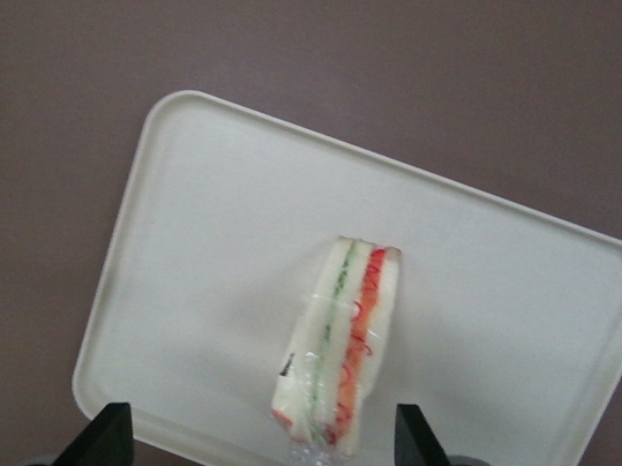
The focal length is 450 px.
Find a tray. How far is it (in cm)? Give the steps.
Position in the image: (524, 309)
Opposite edges: (110, 245), (597, 420)
Size in pixels = √((597 − 110)² + (420 − 245)²) = 517 px
True size ≈ 38.6 cm
Distance from the camera = focal length × true size / size in pixels = 450 × 38.6 / 517 = 33.6 cm
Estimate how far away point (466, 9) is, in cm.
30.1
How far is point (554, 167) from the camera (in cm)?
31.0
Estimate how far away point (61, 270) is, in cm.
34.6
